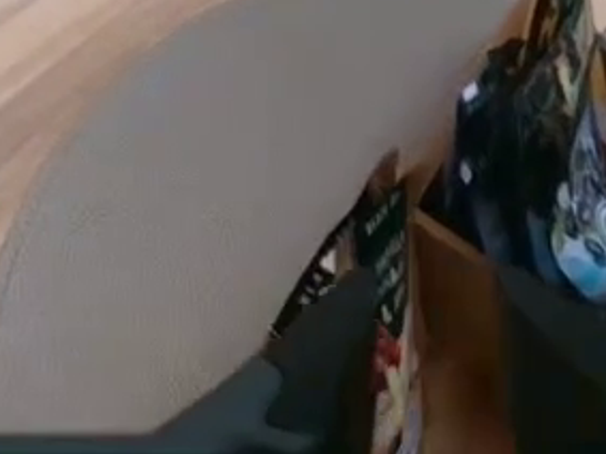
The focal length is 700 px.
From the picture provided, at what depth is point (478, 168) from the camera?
175 millimetres

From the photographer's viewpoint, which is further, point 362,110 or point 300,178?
point 362,110

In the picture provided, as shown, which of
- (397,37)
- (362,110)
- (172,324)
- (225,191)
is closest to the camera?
(172,324)

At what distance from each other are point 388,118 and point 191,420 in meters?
0.21

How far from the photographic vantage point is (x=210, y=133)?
237mm

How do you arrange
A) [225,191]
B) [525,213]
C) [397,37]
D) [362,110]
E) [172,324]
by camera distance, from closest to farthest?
[525,213]
[172,324]
[225,191]
[362,110]
[397,37]

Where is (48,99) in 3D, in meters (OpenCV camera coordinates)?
(-0.080, -0.041, 0.226)

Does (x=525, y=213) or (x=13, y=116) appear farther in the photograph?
(x=13, y=116)

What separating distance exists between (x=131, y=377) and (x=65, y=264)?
1.46 inches

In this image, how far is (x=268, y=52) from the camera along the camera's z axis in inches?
10.40

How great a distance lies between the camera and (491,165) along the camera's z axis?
175 millimetres

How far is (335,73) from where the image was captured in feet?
0.89

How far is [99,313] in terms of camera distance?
0.640 ft

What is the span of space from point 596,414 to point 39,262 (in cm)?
16.6

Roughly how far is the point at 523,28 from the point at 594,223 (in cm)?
7.2

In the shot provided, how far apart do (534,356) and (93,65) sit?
0.646ft

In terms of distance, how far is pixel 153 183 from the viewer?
0.724ft

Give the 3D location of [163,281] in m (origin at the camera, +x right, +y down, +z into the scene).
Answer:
(-0.039, 0.015, 0.205)

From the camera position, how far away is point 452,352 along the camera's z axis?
0.675 ft

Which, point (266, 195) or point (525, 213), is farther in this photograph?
point (266, 195)

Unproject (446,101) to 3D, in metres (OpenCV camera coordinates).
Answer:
(0.060, -0.052, 0.282)

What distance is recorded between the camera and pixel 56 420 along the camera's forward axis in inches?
7.04
